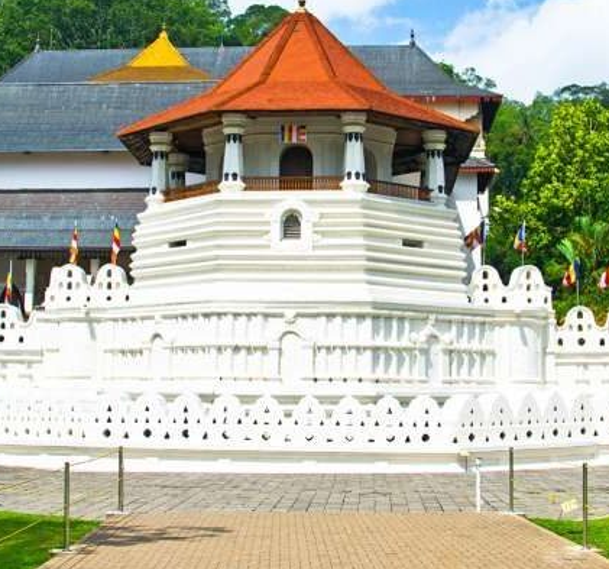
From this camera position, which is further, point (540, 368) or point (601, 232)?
point (601, 232)

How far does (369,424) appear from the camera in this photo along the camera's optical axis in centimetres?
2289

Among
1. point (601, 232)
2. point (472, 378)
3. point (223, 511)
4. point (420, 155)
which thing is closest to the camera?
point (223, 511)

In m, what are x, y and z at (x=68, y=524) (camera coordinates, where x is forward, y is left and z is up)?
(13.64, 2.48, -2.52)

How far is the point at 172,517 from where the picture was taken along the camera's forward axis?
52.1 ft

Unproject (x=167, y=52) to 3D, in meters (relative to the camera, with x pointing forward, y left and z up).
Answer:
(66.03, 7.10, 11.95)

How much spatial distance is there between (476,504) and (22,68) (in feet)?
176

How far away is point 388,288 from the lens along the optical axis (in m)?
30.8

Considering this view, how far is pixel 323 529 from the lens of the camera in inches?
582

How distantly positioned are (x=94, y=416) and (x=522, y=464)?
25.9 feet

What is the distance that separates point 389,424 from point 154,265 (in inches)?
467

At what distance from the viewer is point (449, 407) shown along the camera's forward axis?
75.1 feet

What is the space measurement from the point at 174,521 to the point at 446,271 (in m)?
18.1

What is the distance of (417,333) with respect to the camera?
29.9m

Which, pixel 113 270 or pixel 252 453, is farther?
pixel 113 270

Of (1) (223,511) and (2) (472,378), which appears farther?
(2) (472,378)

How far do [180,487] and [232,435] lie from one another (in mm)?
3284

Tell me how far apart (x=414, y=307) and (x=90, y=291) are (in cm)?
857

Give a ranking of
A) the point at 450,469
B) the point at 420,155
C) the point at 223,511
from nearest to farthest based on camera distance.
the point at 223,511
the point at 450,469
the point at 420,155

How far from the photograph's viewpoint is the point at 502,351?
31.4 m

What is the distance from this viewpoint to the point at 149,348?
3088 centimetres

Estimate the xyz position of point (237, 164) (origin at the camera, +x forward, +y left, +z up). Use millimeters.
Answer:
(31533, 1638, 2955)

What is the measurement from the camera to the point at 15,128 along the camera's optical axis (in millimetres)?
52411
